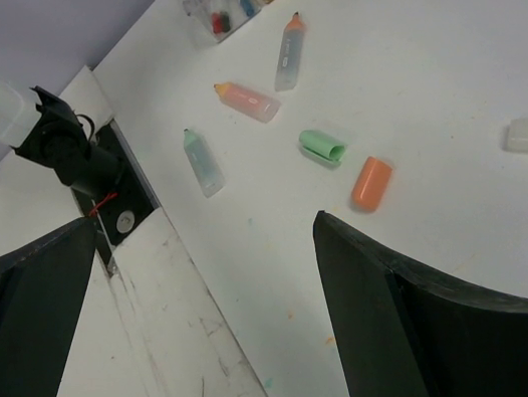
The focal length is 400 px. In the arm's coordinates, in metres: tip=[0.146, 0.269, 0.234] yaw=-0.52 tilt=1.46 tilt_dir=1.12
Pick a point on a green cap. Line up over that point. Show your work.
Green cap: at (324, 146)
Where the gripper would land: (367, 322)
Gap right in the picture ≈ -0.001 m
Gap up in the picture ≈ 0.148 m
Picture right, in the arm's axes = (cos(yaw), sin(yaw)) = (cos(-0.52), sin(-0.52)) = (0.868, -0.497)
Picture up, in the arm's axes = (-sin(yaw), cos(yaw)) = (0.497, 0.868)
Move = gap right × picture right + gap up × picture up = -0.001 × (0.868, -0.497) + 0.148 × (0.497, 0.868) = (0.073, 0.129) m
Goal = tip + move = (0.146, 0.269) + (0.073, 0.129) = (0.219, 0.398) m
Distance to move = √(0.073² + 0.129²) = 0.148 m
Lined up already (within 0.02 m)? 0.148 ≥ 0.02, so no
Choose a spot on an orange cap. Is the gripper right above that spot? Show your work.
Orange cap: at (371, 182)
Where the gripper would land: (367, 322)
Gap right in the picture ≈ 0.031 m
Gap up in the picture ≈ 0.102 m
Picture right, in the arm's axes = (cos(yaw), sin(yaw)) = (cos(-0.52), sin(-0.52)) = (0.868, -0.497)
Picture up, in the arm's axes = (-sin(yaw), cos(yaw)) = (0.497, 0.868)
Move = gap right × picture right + gap up × picture up = 0.031 × (0.868, -0.497) + 0.102 × (0.497, 0.868) = (0.078, 0.073) m
Goal = tip + move = (0.146, 0.269) + (0.078, 0.073) = (0.224, 0.342) m
Distance to move = √(0.078² + 0.073²) = 0.107 m
Lined up (within 0.02 m)? 0.107 ≥ 0.02, so no
